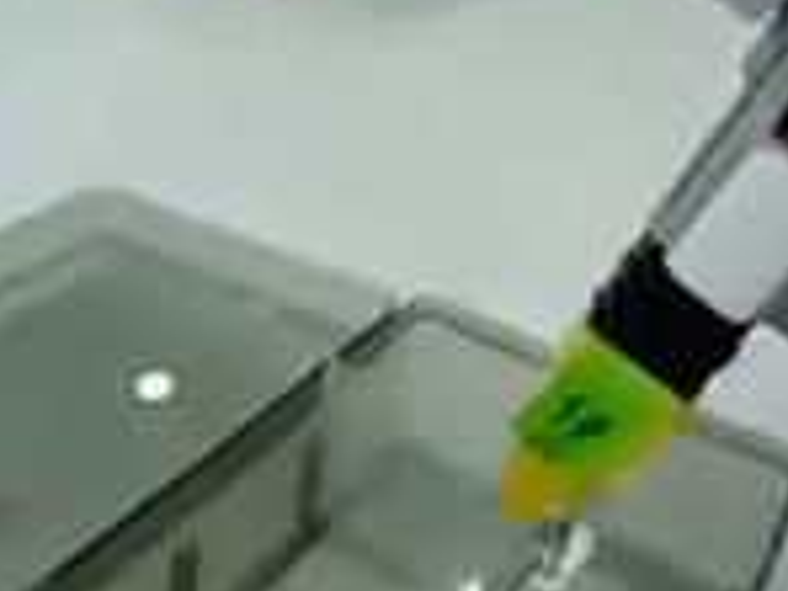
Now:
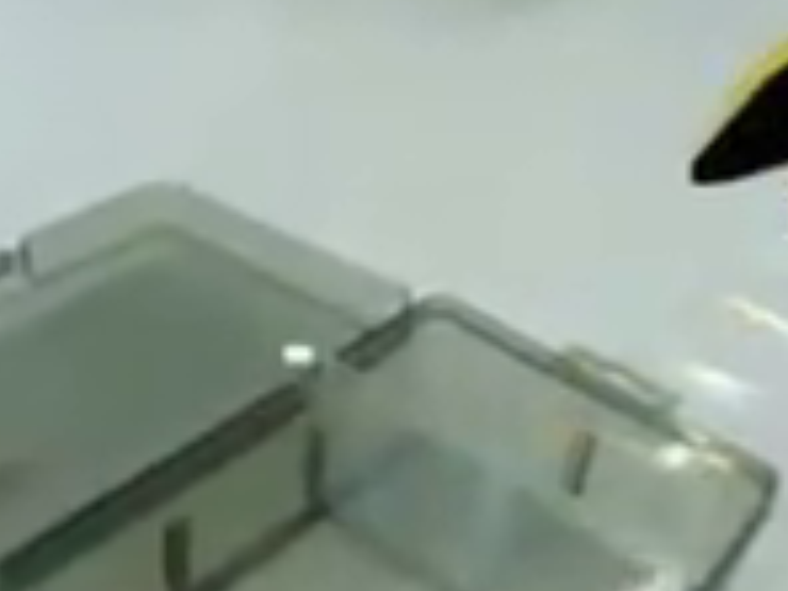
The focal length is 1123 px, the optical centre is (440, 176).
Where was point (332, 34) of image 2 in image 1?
[235, 42]
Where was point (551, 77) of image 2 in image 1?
[461, 82]
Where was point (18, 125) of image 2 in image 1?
out of view
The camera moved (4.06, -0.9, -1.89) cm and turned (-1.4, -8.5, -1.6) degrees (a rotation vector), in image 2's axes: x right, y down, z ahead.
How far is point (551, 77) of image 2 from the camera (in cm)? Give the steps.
In image 1: (461, 82)
Lens distortion: small
Without the rotation = (461, 82) rotated by (1.4, 8.5, 1.6) degrees = (633, 56)
Parallax in x = 633 - 551 = 82 px
Pixels from centre = 633 - 440 = 193 px
Depth = (focal length * move right - pixels from centre * move ahead) / parallax = (1123 * 4.06 - 193 * (-1.89)) / 82 = (4559.38 - (-364.77)) / 82 = 4924.15 / 82 = 60.1 cm
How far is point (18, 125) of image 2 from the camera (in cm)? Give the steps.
In image 1: out of view, so can't triangulate
Depth by eye ~ 47.1 cm
